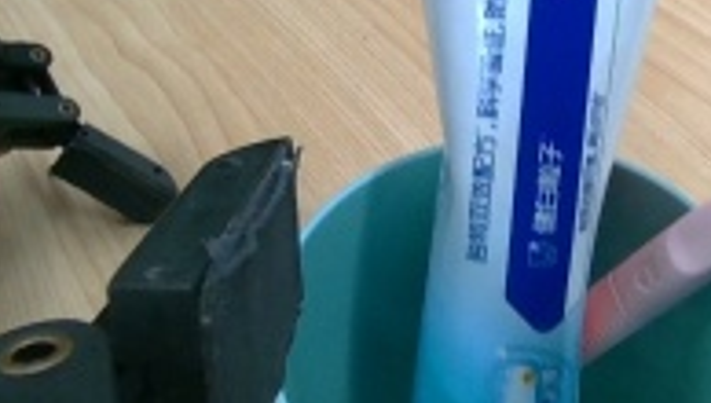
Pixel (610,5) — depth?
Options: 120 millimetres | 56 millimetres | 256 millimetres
120 millimetres

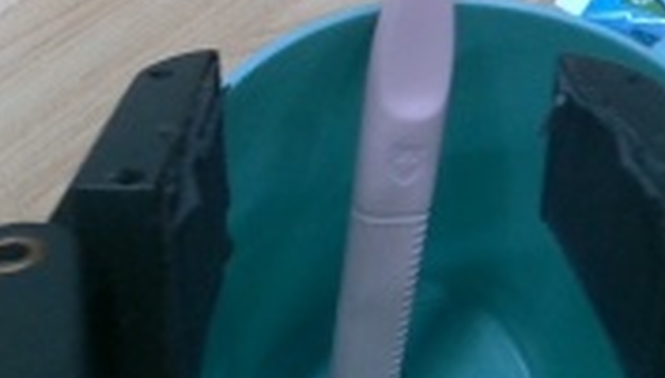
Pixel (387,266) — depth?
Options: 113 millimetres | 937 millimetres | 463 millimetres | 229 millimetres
113 millimetres

